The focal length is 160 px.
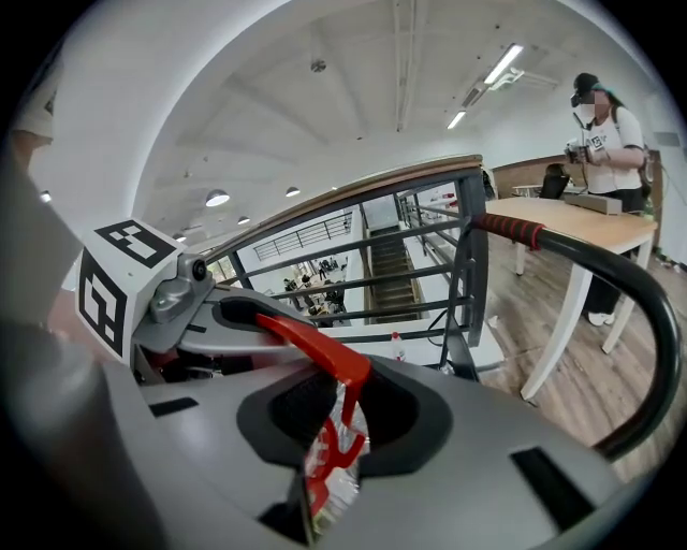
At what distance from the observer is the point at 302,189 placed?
6188mm

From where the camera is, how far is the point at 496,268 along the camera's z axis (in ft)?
5.034

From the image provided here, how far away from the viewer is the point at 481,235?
0.517 m

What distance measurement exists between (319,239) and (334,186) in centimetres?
243.6

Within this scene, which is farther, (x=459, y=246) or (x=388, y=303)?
(x=388, y=303)

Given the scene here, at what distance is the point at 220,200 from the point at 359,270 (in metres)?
3.780

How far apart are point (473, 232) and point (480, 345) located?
0.657 meters

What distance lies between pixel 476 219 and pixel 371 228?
663.7 cm

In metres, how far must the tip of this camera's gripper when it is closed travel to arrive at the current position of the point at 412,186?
0.619

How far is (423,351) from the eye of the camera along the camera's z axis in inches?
33.38

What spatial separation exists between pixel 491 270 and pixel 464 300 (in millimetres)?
1479

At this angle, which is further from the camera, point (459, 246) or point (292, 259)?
point (292, 259)

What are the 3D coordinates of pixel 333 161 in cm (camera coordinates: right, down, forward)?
(-50.8, -417.4, 518.3)

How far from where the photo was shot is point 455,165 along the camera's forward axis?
17.42 inches

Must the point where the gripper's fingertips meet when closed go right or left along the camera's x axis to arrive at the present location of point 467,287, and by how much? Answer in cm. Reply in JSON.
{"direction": "right", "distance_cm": 65.6}

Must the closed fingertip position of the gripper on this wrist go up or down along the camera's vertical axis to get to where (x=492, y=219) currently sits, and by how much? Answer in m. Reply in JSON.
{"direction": "up", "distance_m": 0.163}

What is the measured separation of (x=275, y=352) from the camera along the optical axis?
10.3 centimetres

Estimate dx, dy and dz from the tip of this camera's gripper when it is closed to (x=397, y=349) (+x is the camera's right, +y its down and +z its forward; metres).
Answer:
(0.267, 0.326, 0.668)

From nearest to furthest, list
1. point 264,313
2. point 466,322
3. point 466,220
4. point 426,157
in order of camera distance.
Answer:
point 264,313 < point 466,220 < point 466,322 < point 426,157

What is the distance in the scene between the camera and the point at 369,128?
4194 mm

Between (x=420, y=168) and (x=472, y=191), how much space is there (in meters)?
0.217

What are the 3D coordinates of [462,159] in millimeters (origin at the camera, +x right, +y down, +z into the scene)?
(405, -411, 426)

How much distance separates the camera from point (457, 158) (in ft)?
1.414

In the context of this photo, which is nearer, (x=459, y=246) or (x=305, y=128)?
(x=459, y=246)

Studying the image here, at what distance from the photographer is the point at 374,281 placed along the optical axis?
73.6 centimetres

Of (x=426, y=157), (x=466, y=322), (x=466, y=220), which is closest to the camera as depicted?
(x=466, y=220)

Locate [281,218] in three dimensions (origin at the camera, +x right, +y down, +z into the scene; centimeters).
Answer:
(-29.8, -26.2, 68.6)
